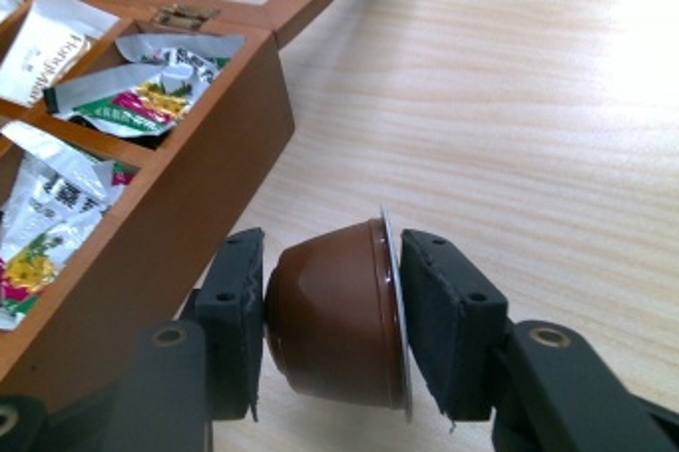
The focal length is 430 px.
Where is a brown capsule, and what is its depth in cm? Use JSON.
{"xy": [335, 311], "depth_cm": 8.9}
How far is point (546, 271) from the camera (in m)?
0.15
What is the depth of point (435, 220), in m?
0.17
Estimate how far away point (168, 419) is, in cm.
5.3
